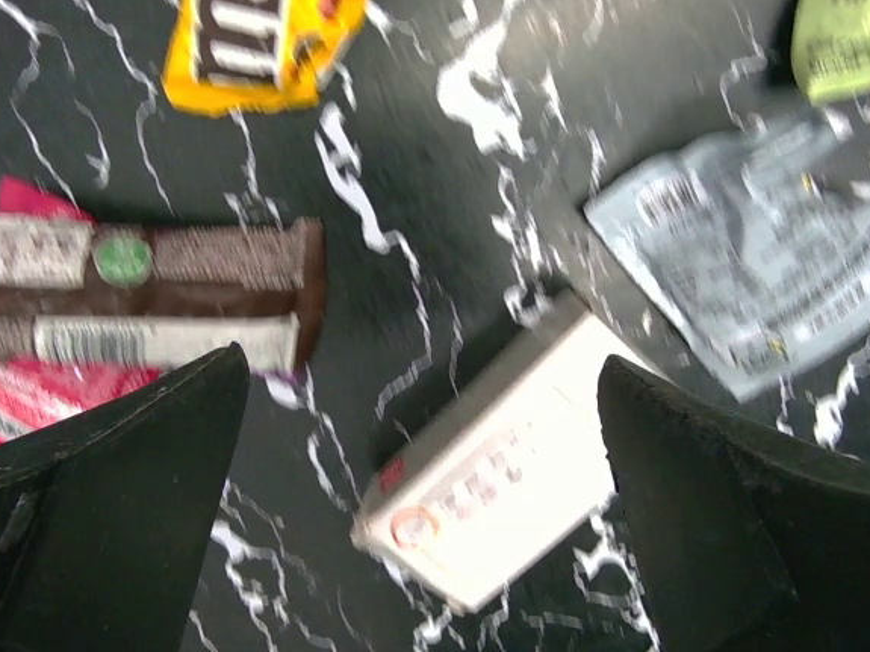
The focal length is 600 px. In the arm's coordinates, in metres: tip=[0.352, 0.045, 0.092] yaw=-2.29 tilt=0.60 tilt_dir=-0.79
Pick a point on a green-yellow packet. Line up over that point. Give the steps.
Green-yellow packet: pixel (858, 9)
Where the gripper would land: (413, 289)
Gap right in the image ≈ 0.137 m
Gap up in the image ≈ 0.094 m
Image right, in the arm's axes = (cos(yaw), sin(yaw)) = (cos(-2.29), sin(-2.29)) = (-0.659, -0.752)
Image up, in the arm's axes = (-sin(yaw), cos(yaw)) = (0.752, -0.659)
Move = gap right × image right + gap up × image up = 0.137 × (-0.659, -0.752) + 0.094 × (0.752, -0.659) = (-0.020, -0.165) m
Target = tip + move = (0.352, 0.045) + (-0.020, -0.165) = (0.332, -0.120) m
Length of the move = √((-0.020)² + (-0.165)²) = 0.166 m
Lined up already (within 0.02 m)? 0.166 ≥ 0.02, so no
